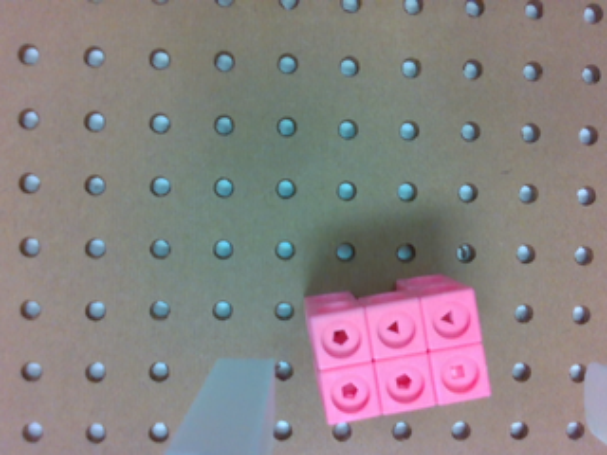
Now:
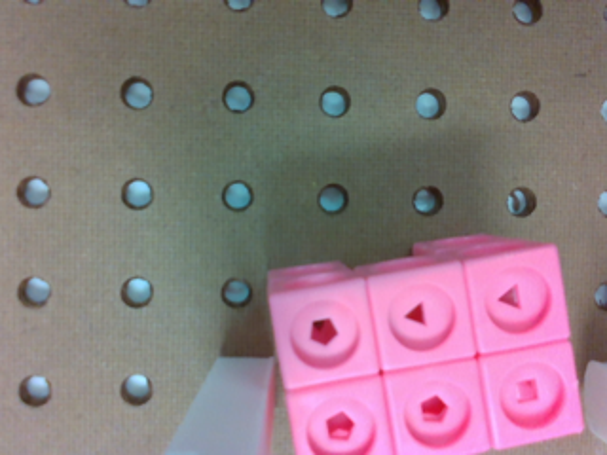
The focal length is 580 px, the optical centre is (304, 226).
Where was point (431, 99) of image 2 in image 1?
[408, 187]
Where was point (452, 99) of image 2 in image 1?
[421, 189]
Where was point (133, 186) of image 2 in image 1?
[220, 244]
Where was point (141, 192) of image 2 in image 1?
[224, 247]
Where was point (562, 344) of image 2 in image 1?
[477, 344]
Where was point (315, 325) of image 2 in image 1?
[335, 333]
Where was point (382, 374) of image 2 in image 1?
[373, 361]
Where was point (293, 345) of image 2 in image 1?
[322, 345]
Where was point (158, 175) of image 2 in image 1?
[236, 238]
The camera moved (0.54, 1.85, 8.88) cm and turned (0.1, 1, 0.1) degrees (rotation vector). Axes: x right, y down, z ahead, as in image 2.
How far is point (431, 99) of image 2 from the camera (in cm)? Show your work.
Same point in image 1: (408, 187)
Lens distortion: small
With the camera's turn undone = (408, 187) rotated by (-0.1, -1, -0.1) degrees = (398, 188)
Shift in y = 188 − 99 = 89 px
Pixels from centre = 188 − 226 = -38 px
Depth = (focal length × move down − pixels from centre × move ahead) ÷ shift = (580 × 1.85 − (-38) × 8.88) ÷ 89 = (1073 − (-337.44)) ÷ 89 = 1410.44 ÷ 89 = 15.8 cm
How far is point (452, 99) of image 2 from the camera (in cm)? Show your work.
Same point in image 1: (421, 189)
Lens distortion: small
With the camera's turn undone = (421, 189) rotated by (-0.1, -1, -0.1) degrees = (410, 190)
Shift in y = 190 − 99 = 91 px
Pixels from centre = 190 − 226 = -36 px
Depth = (focal length × move down − pixels from centre × move ahead) ÷ shift = (580 × 1.85 − (-36) × 8.88) ÷ 91 = (1073 − (-319.68)) ÷ 91 = 1392.68 ÷ 91 = 15.3 cm
